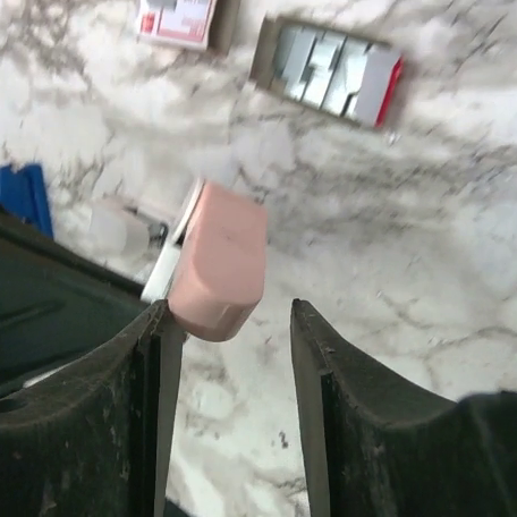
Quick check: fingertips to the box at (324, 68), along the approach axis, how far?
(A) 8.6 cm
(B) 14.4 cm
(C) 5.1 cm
(B)
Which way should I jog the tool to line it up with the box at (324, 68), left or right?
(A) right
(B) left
(A)
